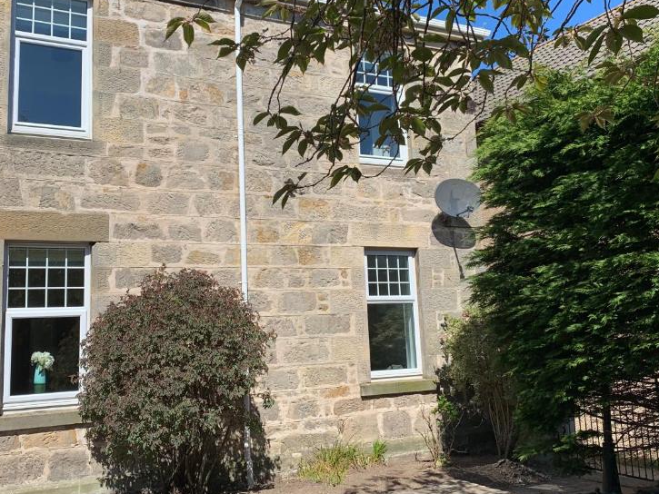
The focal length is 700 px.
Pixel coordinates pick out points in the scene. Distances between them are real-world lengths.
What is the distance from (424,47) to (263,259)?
550 cm

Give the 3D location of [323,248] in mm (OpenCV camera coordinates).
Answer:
(-89, 16, 9624)

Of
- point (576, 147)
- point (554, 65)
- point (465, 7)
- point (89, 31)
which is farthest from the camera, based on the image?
point (554, 65)

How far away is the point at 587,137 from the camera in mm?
7137

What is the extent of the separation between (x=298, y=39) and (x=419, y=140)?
685 centimetres

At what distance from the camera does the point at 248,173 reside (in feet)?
30.2

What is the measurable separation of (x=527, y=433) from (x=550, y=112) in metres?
3.51

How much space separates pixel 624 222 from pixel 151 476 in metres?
5.76

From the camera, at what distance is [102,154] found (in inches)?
327

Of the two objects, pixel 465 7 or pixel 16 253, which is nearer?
pixel 465 7

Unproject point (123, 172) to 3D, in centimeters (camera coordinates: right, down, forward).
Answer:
(-249, -91, 839)

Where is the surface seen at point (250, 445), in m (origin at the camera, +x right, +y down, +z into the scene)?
(-0.98, 2.46, 8.76)

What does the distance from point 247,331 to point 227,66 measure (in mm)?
3689

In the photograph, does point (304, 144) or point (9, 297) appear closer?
point (304, 144)

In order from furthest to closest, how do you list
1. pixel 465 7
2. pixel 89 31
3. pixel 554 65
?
1. pixel 554 65
2. pixel 89 31
3. pixel 465 7

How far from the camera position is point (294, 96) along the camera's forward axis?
9.81 metres

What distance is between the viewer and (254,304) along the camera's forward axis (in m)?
9.01

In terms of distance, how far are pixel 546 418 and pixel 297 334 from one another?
3363mm

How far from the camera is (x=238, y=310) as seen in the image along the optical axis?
8.08 meters

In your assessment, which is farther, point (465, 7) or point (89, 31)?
point (89, 31)

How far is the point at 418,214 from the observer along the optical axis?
10469 millimetres

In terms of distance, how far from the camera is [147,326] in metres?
7.46

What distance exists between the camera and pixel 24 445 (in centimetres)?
742
